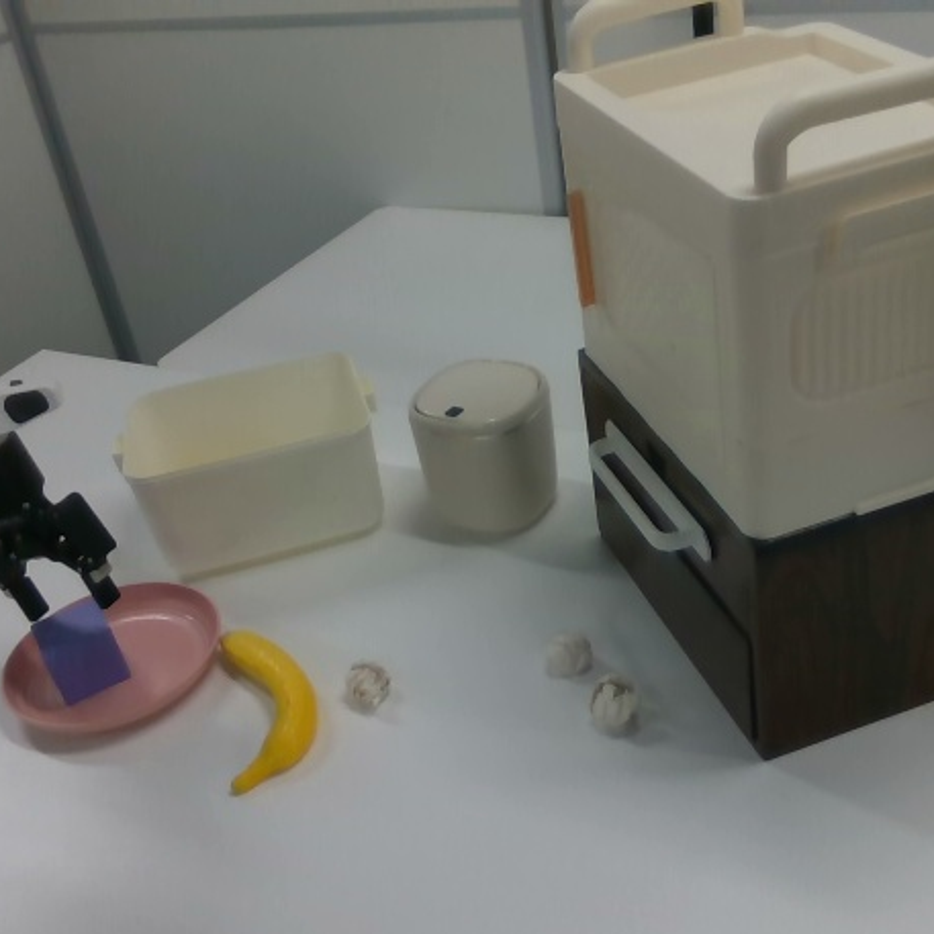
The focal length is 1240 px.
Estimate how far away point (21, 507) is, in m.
1.048
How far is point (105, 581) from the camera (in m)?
1.074
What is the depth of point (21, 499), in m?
1.039
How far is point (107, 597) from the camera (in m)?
1.077
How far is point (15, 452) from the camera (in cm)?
104.1
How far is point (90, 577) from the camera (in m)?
1.070
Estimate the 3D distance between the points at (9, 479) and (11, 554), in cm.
8.7
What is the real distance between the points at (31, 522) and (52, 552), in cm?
3.1
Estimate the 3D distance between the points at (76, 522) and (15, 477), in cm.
6.2
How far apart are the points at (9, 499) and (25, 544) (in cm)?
4.6
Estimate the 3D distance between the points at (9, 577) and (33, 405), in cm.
17.3
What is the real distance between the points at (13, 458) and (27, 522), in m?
0.056
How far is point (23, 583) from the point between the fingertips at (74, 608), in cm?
5.5
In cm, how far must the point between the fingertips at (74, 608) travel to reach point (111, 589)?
5.6
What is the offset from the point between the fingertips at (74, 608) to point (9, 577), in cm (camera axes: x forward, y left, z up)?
-0.9, 5.5, 2.8
